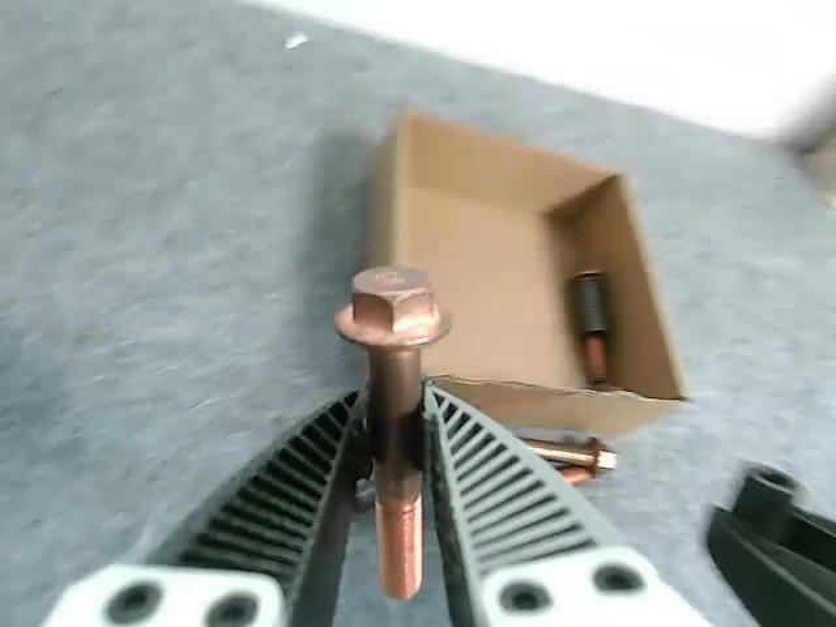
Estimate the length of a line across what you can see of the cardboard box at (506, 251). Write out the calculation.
Physical size ≈ 17.1 cm
Edges: (472, 129), (555, 427)
Size in the image = √((555 − 472)² + (427 − 129)²) = 309 px
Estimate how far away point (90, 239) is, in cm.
28.5
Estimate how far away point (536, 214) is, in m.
0.391
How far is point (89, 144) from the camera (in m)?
0.313
